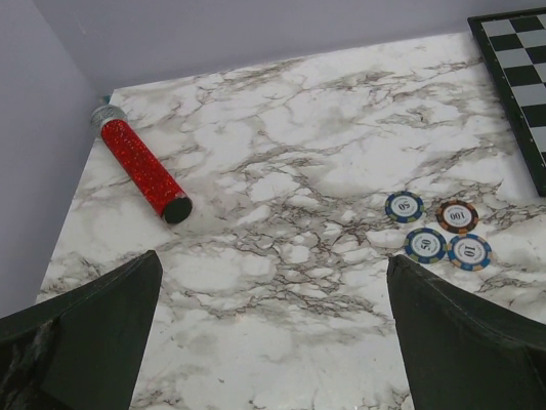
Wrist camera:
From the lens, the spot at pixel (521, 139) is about 16.3 inches away.
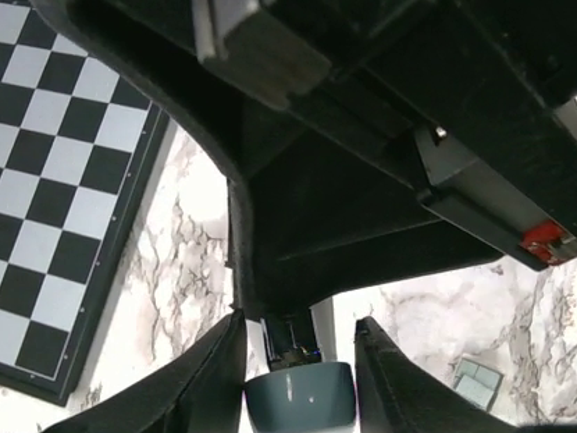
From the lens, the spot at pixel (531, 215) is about 3.5 inches away.
